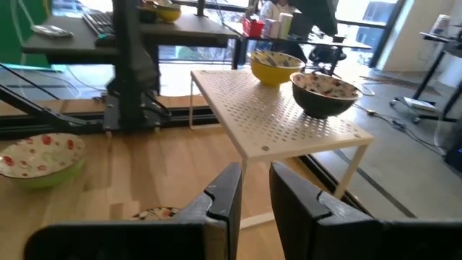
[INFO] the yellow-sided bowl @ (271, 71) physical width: 9.6 centimetres
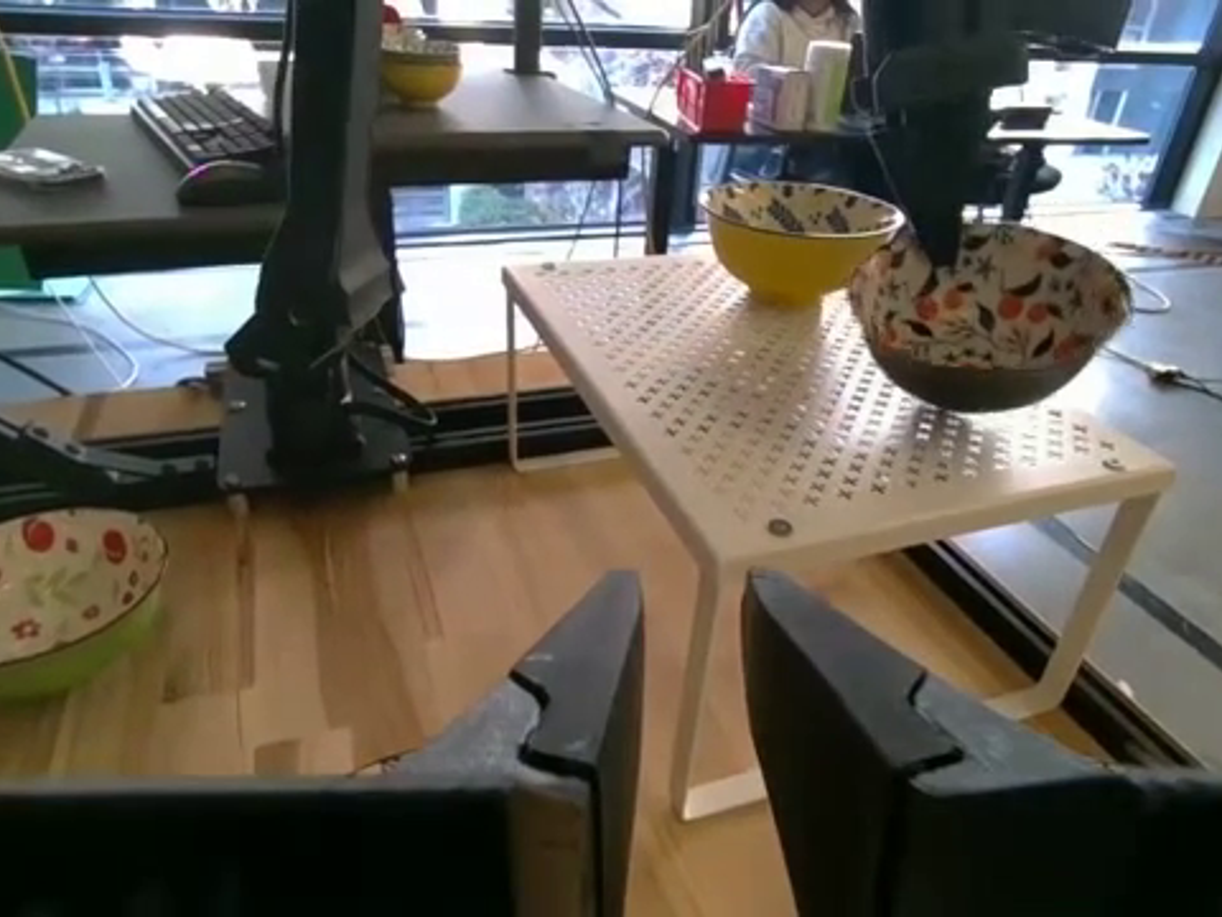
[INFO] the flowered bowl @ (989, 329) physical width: 11.3 centimetres
